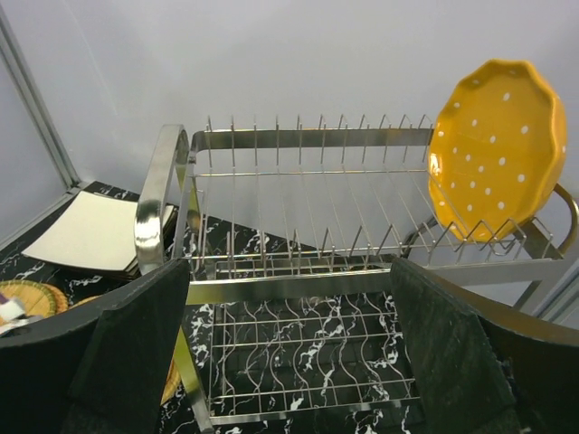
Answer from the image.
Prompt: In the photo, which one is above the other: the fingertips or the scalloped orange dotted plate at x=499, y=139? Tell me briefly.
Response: The scalloped orange dotted plate at x=499, y=139 appears above the fingertips in the photo.

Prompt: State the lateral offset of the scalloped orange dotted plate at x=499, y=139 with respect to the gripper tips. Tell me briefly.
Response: From here, 0.220 m right.

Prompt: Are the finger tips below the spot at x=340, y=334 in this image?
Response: No.

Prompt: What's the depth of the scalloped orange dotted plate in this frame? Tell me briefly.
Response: 0.369 m.

